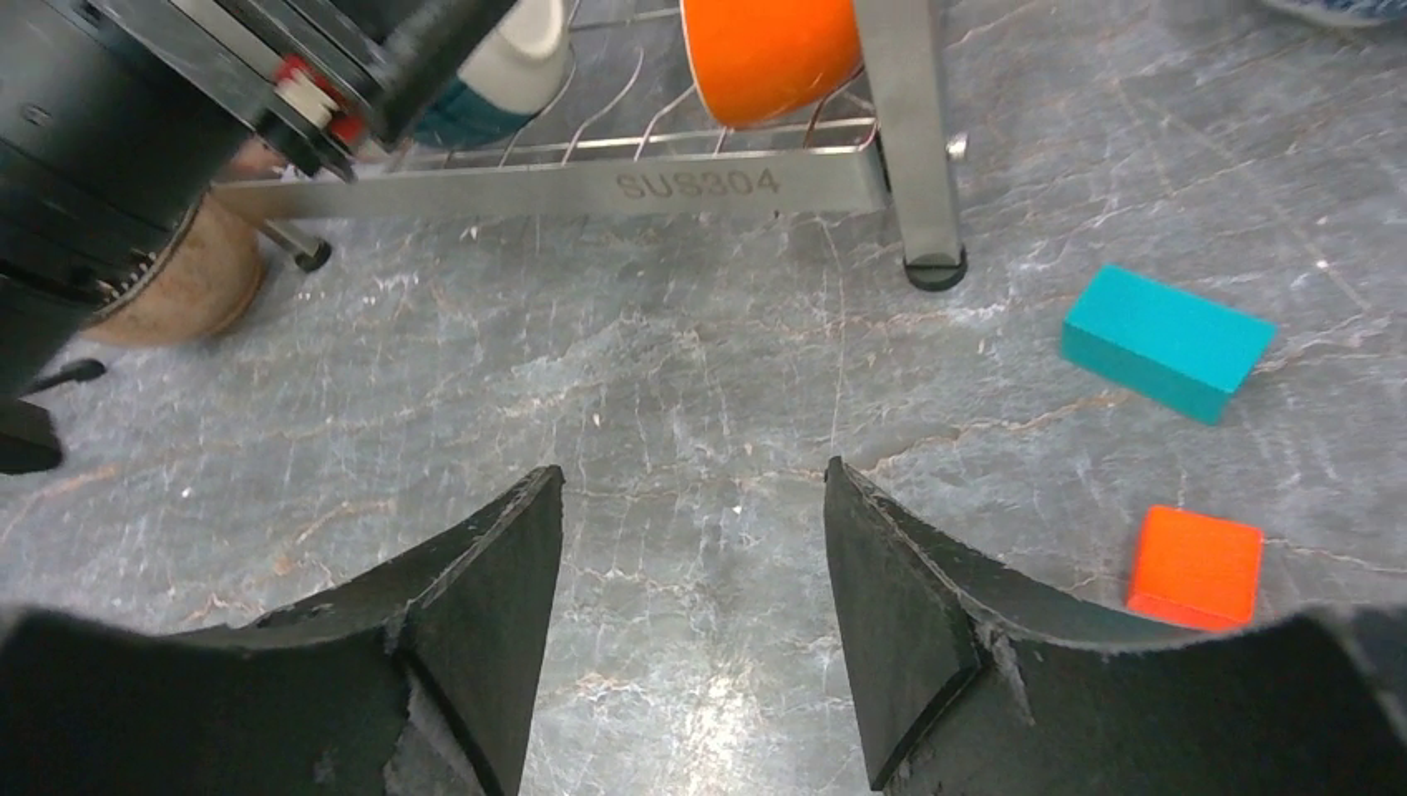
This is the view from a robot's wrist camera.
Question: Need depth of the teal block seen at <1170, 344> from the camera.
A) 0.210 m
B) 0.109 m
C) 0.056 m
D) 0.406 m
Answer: A) 0.210 m

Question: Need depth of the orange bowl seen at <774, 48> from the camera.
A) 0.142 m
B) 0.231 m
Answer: B) 0.231 m

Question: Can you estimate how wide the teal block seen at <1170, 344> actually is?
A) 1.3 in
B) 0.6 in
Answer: A) 1.3 in

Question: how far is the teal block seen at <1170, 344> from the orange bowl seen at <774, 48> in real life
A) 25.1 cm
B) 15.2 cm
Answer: B) 15.2 cm

